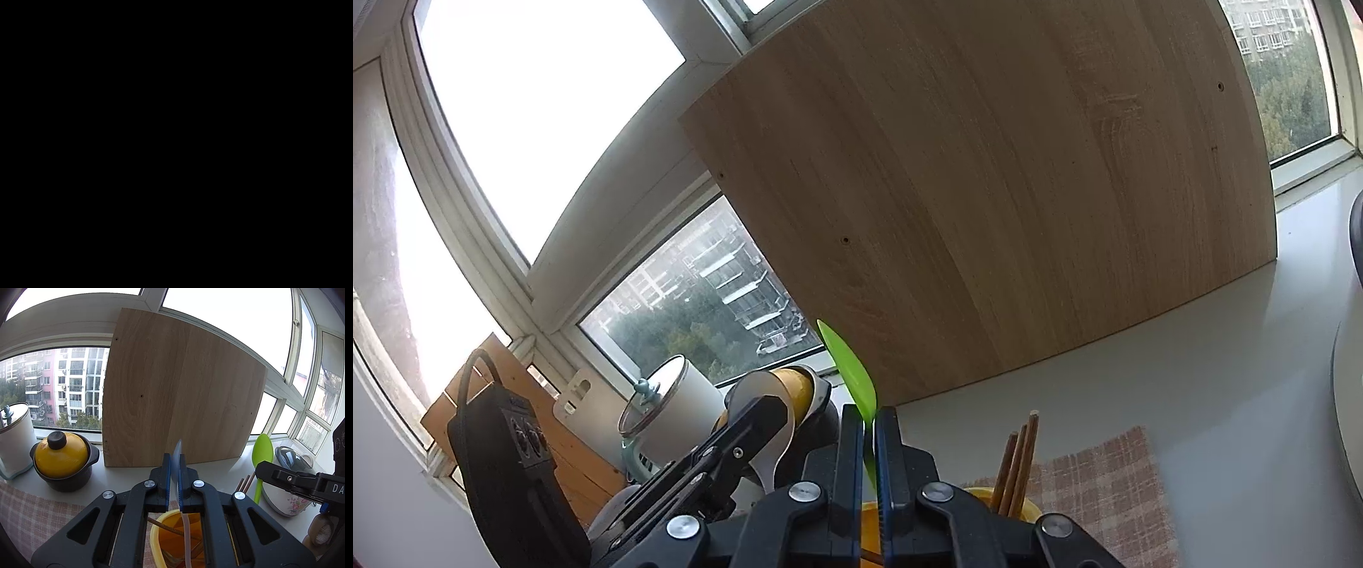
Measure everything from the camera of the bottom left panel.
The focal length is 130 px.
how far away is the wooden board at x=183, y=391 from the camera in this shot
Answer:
The camera is 0.325 meters from the wooden board at x=183, y=391.
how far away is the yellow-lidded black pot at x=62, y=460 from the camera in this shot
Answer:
The camera is 0.193 meters from the yellow-lidded black pot at x=62, y=460.
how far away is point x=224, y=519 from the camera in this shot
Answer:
The camera is 0.049 meters from point x=224, y=519.
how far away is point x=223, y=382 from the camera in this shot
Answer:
The camera is 0.354 meters from point x=223, y=382.
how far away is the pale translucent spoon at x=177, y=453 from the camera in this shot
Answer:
The camera is 0.118 meters from the pale translucent spoon at x=177, y=453.
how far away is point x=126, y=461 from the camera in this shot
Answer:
The camera is 0.344 meters from point x=126, y=461.
